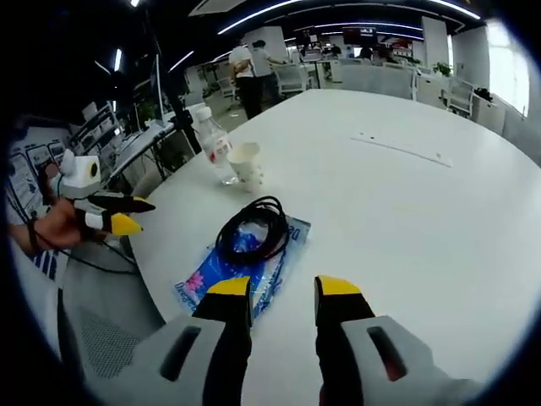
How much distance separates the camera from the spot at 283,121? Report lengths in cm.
61.3 cm.
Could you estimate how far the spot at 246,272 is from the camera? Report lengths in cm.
21.3 cm.
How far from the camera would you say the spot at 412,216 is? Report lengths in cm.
23.0 cm.
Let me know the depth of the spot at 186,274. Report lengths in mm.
246 mm.
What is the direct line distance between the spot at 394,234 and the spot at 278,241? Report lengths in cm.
17.1 cm.
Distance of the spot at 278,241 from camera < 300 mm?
Yes.
